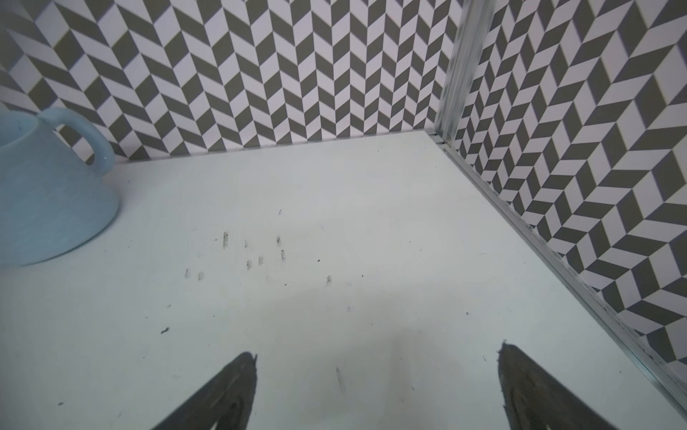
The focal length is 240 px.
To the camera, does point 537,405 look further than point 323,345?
No

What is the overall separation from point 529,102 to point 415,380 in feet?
1.136

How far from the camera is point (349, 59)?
14.31 inches

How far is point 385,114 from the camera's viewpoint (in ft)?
1.426

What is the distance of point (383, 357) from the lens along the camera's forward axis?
17.7cm

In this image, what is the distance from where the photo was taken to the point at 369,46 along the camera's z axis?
14.21 inches

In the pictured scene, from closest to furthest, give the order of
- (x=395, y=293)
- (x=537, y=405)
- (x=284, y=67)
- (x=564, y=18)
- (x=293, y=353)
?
(x=537, y=405)
(x=293, y=353)
(x=395, y=293)
(x=564, y=18)
(x=284, y=67)

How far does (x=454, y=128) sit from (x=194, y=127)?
0.442 metres

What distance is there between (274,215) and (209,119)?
21.2 cm

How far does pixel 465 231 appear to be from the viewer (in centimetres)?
28.1

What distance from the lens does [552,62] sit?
11.16 inches

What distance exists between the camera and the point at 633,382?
17.8cm

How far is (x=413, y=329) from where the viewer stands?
193 millimetres

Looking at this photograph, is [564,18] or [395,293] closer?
[395,293]

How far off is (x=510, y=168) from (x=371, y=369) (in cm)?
33.8

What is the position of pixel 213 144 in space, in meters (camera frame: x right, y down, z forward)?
(-0.220, -0.114, 0.390)

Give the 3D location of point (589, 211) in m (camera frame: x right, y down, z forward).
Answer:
(0.271, -0.010, 0.271)

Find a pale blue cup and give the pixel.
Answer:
(49, 197)
